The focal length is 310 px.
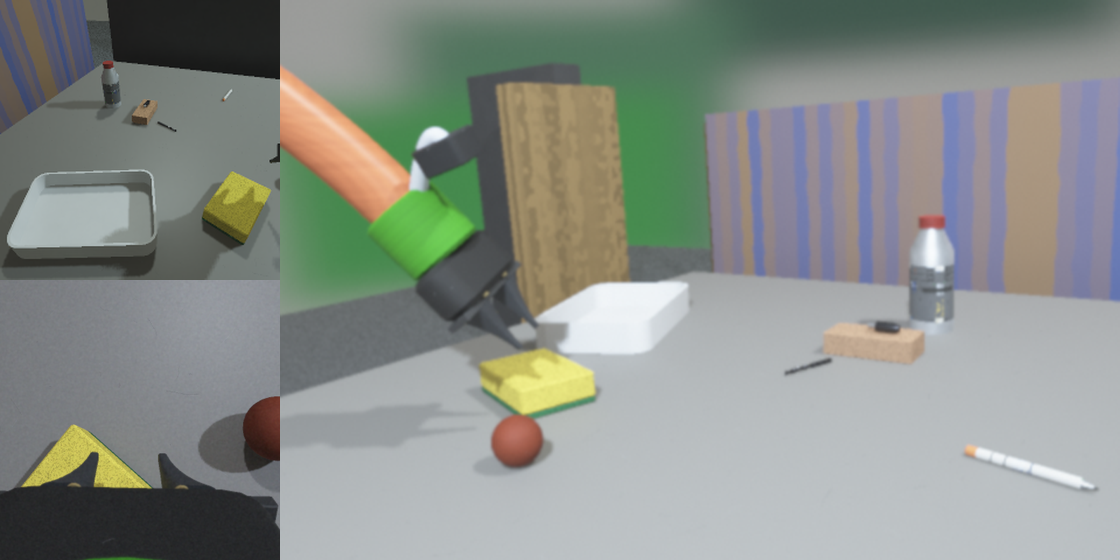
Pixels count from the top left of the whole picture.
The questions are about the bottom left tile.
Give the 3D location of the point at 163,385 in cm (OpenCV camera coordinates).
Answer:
(1.8, -2.7, 24.6)

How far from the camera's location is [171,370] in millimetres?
247

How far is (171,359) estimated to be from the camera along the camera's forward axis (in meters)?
0.249

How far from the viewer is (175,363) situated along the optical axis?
0.247 meters

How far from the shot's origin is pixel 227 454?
222 mm

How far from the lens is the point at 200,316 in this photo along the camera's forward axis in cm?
25.1

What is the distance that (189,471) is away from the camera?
8.88 inches

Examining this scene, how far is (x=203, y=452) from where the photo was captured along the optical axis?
0.742 ft

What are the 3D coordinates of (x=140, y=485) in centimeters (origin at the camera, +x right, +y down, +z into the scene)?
(0.0, 4.1, 20.3)

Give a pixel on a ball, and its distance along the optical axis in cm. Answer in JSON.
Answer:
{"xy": [278, 428], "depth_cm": 17.9}

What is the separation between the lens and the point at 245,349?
235mm

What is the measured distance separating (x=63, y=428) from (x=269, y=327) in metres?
0.181
